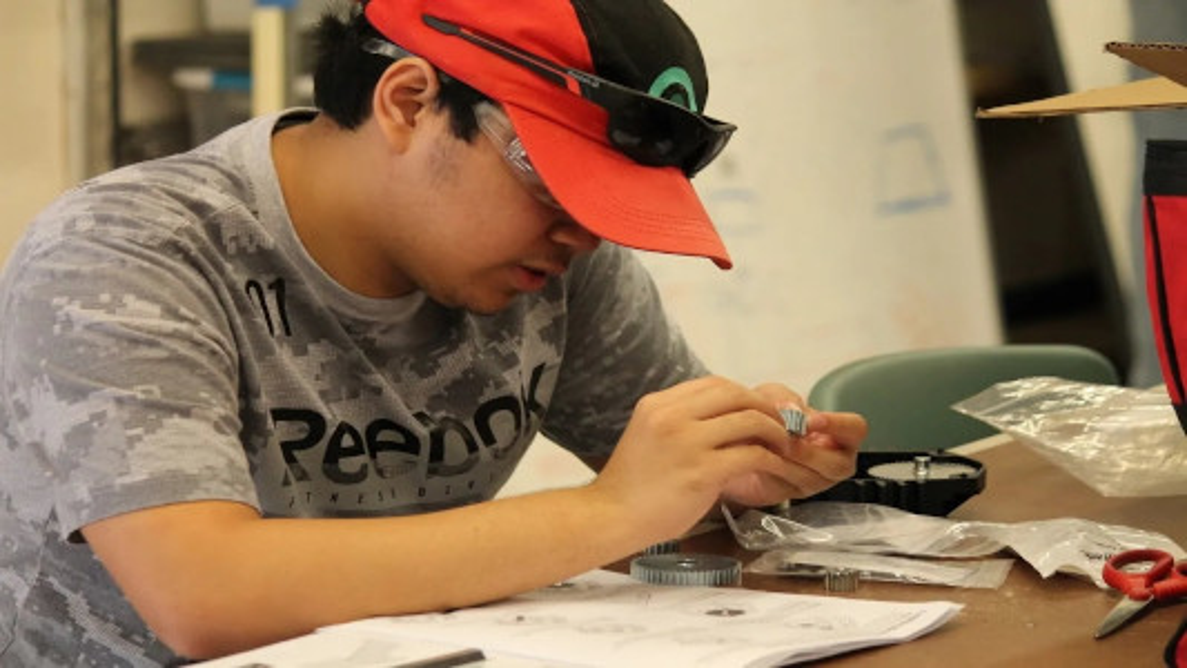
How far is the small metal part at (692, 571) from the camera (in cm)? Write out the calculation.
Opposite edges: (629, 568), (742, 570)
Actual span: about 6.9 cm
Apparent span = sqrt((742 - 629)^2 + (570 - 568)^2) = 113 px
Focal length: about 2620 px
Depth = focal length * actual span / apparent span = 2620 * 6.9 / 113 = 160.0 cm
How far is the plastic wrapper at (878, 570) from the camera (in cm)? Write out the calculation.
Opposite edges: (749, 563), (1009, 573)
Actual span: about 16.0 cm
Apparent span = sqrt((1009 - 749)^2 + (573 - 563)^2) = 260 px
Depth = focal length * actual span / apparent span = 2620 * 16.0 / 260 = 161.2 cm
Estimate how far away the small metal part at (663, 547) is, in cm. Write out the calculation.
Opposite edges: (643, 551), (679, 547)
Actual span: about 2.4 cm
Apparent span = sqrt((679 - 643)^2 + (551 - 547)^2) = 36 px
Depth = focal length * actual span / apparent span = 2620 * 2.4 / 36 = 174.7 cm
